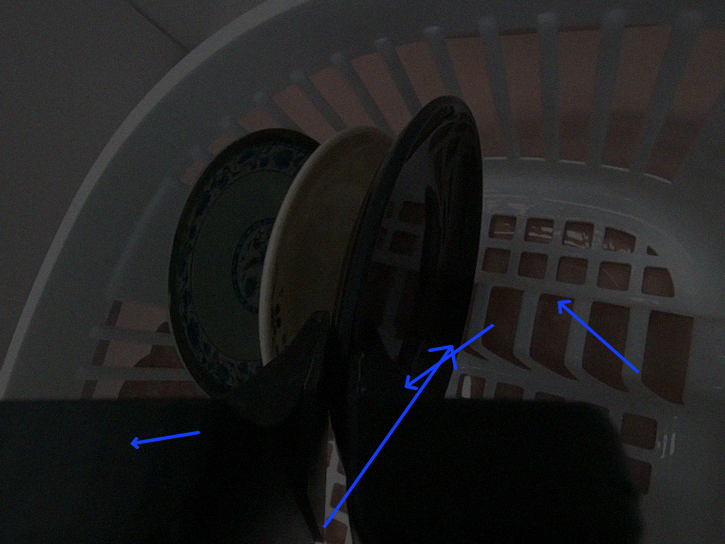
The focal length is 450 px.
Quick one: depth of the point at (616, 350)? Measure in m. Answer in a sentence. The z-distance from the camera to the point at (616, 350) is 0.202 m.
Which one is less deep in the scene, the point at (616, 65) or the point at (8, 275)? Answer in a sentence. When the point at (616, 65) and the point at (8, 275) are compared by distance to the camera, the closer is the point at (616, 65).
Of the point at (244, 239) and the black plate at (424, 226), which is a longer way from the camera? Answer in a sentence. Of the point at (244, 239) and the black plate at (424, 226), the one farther from the camera is the point at (244, 239).
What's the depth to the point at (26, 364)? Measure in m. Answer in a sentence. The range from the camera to the point at (26, 364) is 0.209 m.
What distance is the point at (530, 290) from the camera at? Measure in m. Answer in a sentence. The scene depth at the point at (530, 290) is 0.224 m.
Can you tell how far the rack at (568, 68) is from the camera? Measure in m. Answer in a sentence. The rack at (568, 68) lies at roughly 0.179 m from the camera.
